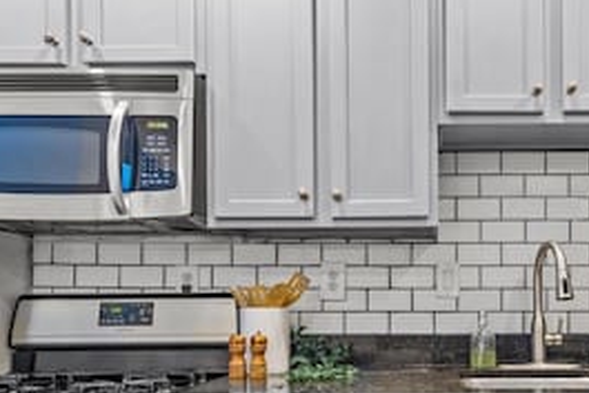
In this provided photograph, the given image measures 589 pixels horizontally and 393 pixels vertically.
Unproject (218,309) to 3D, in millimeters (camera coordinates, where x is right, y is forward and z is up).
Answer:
(-248, 2729, -390)

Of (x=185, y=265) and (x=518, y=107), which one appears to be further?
(x=185, y=265)

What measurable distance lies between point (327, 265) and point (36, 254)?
1.01 m

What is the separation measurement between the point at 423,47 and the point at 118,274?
1.30 metres

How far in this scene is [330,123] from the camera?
246cm

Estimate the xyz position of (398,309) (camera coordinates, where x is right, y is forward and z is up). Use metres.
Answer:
(0.36, 2.70, -0.39)

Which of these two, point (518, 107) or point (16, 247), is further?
point (16, 247)

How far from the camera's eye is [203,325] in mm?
2714

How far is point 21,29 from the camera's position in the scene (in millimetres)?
2648

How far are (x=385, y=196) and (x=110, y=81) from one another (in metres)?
0.86

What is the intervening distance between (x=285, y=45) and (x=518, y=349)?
1.25m

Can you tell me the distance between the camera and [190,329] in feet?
8.91

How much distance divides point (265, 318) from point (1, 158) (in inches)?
34.7

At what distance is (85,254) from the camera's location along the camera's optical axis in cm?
290

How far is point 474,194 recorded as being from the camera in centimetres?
271

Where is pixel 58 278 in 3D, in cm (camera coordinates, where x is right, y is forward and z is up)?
(-79, 290, -30)

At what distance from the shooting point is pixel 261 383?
2302 mm

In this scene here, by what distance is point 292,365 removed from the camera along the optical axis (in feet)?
8.15

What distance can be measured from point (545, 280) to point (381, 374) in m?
0.66

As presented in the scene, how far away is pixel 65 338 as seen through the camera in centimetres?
277
